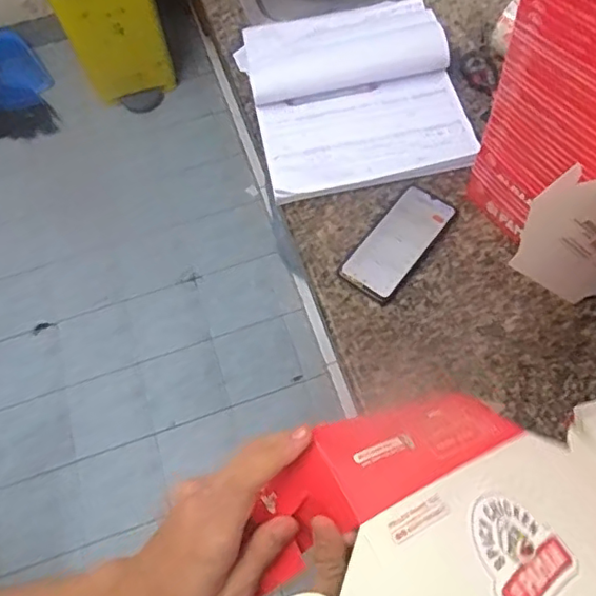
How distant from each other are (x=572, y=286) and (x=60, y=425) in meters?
1.360

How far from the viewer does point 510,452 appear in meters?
0.425

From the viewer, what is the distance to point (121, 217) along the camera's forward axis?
193.9 cm

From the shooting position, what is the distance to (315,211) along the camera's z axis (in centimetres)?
83.5

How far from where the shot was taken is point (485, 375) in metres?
0.718

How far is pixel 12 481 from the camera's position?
158.3cm

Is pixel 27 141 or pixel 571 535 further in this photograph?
pixel 27 141

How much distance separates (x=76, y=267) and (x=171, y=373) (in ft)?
1.544

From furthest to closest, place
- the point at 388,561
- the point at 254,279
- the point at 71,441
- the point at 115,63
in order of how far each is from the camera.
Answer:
the point at 115,63, the point at 254,279, the point at 71,441, the point at 388,561

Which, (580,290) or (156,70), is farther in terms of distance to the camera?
(156,70)

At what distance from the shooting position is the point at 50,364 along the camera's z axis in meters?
1.730

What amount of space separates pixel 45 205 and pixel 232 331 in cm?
77.7

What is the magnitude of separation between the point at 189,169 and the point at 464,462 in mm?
1720

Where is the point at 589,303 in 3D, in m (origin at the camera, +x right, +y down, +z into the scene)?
(0.352, 0.007, 0.738)

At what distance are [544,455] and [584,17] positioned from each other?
0.369 metres

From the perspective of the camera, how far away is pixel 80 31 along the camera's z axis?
1.817m

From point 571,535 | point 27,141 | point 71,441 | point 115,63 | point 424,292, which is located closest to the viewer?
point 571,535

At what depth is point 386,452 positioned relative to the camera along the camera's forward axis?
1.253 feet

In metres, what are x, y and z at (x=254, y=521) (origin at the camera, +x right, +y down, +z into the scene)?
(-0.025, 0.132, 0.376)

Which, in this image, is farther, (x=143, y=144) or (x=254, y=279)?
(x=143, y=144)

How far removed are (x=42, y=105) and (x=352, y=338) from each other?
1.943 meters

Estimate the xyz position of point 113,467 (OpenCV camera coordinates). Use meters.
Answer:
(-0.455, 0.415, 1.577)

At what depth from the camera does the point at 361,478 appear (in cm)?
36.2
